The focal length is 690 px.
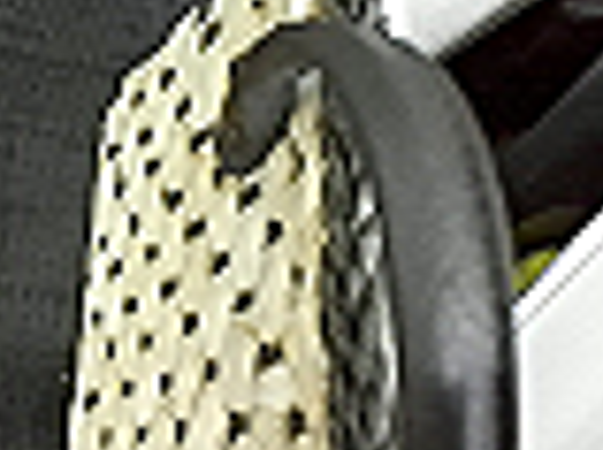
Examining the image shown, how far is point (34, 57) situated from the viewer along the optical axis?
1.768 ft

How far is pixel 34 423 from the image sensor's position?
531mm

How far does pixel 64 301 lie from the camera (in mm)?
546

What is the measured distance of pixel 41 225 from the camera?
53.8 cm

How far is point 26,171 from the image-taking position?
533 mm

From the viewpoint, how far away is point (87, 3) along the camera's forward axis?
568 mm

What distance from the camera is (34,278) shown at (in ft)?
1.751
